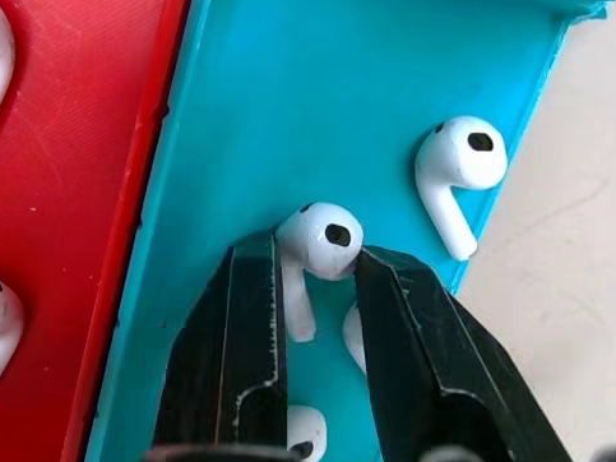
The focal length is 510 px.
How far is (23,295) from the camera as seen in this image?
10.2cm

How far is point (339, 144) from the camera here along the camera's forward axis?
0.352 ft

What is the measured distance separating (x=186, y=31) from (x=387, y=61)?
48mm

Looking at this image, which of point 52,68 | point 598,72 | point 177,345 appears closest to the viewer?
point 177,345

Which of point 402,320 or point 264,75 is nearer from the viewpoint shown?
point 402,320

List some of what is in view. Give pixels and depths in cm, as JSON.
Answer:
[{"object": "tray", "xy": [390, 60], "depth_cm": 10.3}]

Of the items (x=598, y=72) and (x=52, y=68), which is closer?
(x=52, y=68)

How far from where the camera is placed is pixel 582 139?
0.119 metres

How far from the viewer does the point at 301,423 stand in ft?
0.374

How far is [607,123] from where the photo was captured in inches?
4.69

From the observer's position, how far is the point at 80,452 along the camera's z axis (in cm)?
7.8

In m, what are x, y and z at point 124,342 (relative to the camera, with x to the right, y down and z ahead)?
(-0.028, 0.017, 0.077)

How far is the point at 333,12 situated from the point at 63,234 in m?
0.070

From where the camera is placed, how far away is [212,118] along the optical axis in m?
0.098

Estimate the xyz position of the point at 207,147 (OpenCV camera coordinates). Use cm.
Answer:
(-2.0, -1.7, 9.9)

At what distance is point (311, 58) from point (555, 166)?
0.063 m

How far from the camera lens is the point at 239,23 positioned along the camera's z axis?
9.4cm
